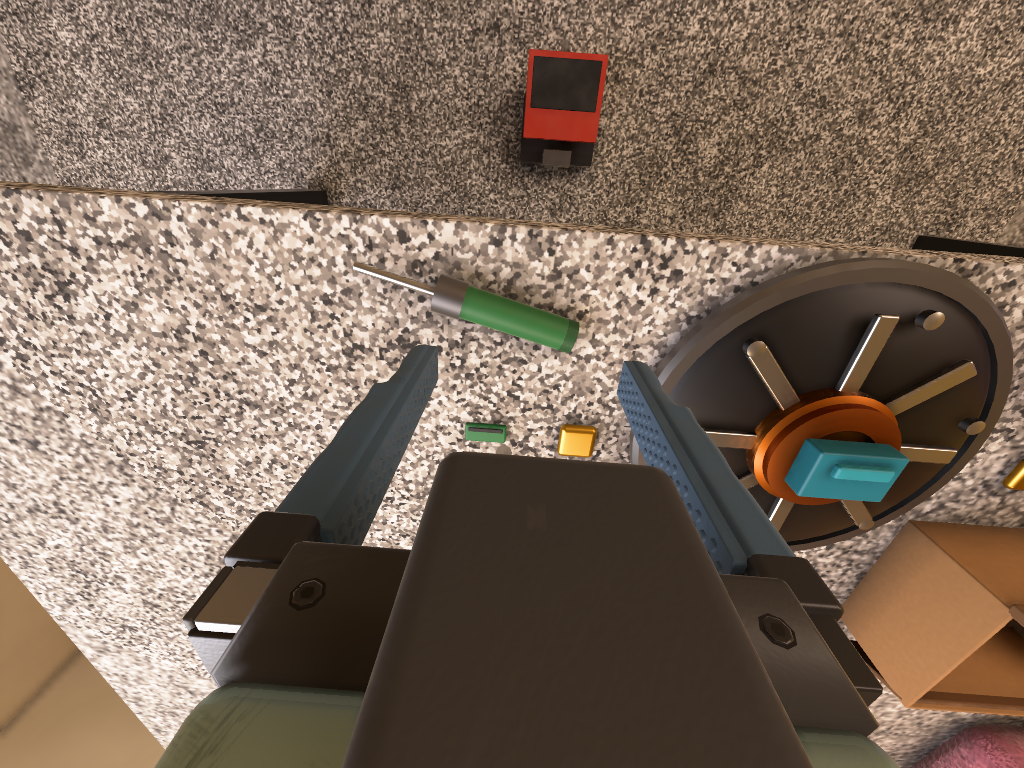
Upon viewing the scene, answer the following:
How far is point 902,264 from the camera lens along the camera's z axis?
0.24 metres

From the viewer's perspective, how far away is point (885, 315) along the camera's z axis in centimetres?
24.3

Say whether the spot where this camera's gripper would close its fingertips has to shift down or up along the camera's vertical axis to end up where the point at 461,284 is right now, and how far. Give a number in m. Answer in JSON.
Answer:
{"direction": "up", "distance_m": 0.061}

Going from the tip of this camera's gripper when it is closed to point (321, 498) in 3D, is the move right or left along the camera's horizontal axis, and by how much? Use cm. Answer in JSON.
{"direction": "left", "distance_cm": 4.9}

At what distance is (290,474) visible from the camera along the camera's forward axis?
1.200 feet

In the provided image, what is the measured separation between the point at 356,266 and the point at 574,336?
0.16 meters

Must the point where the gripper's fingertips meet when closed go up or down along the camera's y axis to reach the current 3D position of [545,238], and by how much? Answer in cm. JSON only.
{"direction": "up", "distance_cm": 9.3}

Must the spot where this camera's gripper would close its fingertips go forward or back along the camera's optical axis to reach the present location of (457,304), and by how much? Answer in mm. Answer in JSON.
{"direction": "forward", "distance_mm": 86}

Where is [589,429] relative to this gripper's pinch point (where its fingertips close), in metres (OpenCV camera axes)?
(0.058, 0.045, 0.151)

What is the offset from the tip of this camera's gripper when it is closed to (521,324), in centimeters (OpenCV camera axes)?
(-0.1, -3.5, 9.3)

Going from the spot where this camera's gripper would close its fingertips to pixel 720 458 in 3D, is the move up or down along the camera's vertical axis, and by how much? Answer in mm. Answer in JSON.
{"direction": "down", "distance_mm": 27}

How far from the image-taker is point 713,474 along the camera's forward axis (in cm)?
9.9

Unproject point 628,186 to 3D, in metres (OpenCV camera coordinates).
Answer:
(0.278, -0.472, 0.899)

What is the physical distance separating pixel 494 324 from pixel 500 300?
1.7cm

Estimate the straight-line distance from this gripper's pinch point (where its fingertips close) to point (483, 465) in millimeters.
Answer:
122

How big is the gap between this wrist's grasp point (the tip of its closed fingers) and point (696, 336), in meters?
0.16

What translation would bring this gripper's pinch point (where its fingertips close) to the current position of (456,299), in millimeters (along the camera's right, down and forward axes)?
(-45, -50, 85)

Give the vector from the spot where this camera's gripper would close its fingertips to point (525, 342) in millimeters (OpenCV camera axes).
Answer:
(3, -26, 125)

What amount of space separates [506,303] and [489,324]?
0.02 metres

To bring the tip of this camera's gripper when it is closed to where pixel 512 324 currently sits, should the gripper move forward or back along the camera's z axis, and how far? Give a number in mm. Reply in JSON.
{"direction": "forward", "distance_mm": 93}
